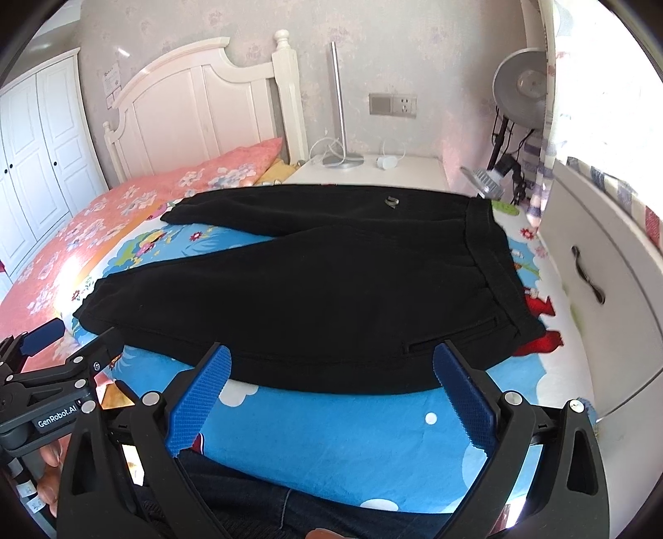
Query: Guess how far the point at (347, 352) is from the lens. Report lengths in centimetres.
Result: Roughly 26.9 centimetres.
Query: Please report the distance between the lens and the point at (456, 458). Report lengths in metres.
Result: 0.178 metres from the camera.
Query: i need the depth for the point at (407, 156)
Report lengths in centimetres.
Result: Around 87.5 centimetres.
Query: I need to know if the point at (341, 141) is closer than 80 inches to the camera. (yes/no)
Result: yes
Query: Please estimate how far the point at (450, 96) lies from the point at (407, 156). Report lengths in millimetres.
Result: Close to 302 millimetres.
